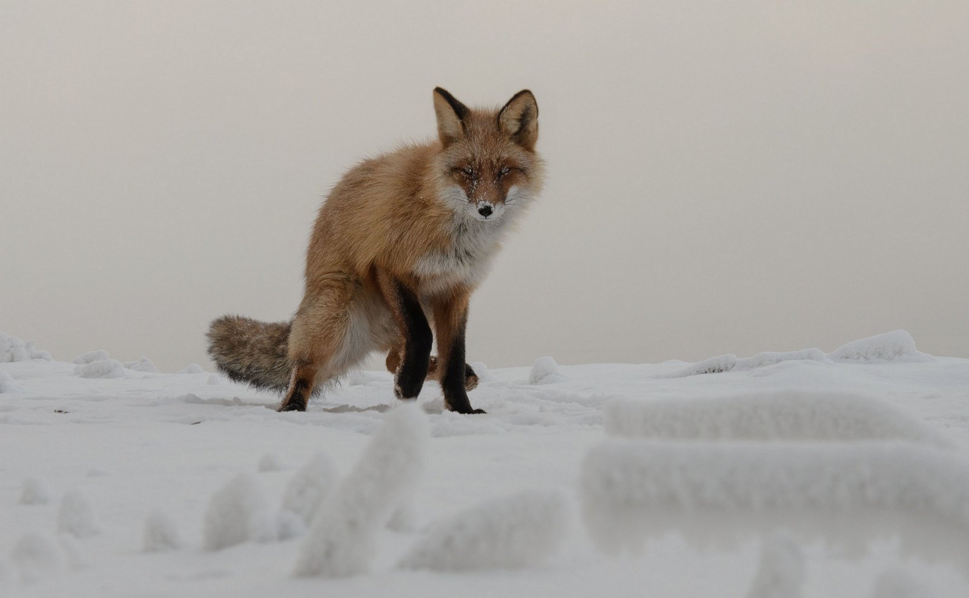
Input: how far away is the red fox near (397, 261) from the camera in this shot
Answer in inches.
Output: around 69.7 inches
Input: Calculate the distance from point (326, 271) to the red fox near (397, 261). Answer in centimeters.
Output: around 16.8 centimeters
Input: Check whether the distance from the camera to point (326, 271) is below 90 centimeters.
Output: no
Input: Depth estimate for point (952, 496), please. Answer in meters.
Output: around 0.755 meters
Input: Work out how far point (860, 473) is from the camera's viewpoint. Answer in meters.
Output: around 0.760 meters
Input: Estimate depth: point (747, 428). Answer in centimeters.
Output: around 83.8 centimeters
